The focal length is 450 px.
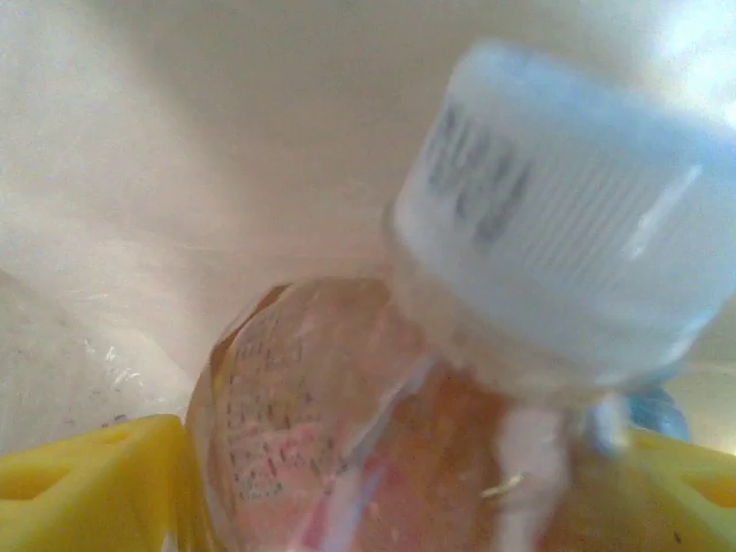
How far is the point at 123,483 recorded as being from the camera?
0.07 meters

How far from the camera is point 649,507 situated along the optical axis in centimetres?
6.7

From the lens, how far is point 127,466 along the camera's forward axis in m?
0.07

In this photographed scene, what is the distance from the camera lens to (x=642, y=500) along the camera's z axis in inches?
2.70

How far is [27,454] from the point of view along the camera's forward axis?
0.237ft

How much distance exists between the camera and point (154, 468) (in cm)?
8.2

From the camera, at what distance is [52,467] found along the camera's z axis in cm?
6.9

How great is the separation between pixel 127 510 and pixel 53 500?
0.054ft

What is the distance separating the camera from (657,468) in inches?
2.66

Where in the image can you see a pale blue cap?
(564, 220)

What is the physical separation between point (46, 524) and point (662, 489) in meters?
0.08

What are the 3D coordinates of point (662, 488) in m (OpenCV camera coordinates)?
(0.043, 0.031, 0.064)

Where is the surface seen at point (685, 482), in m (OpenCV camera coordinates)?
(0.047, 0.030, 0.065)
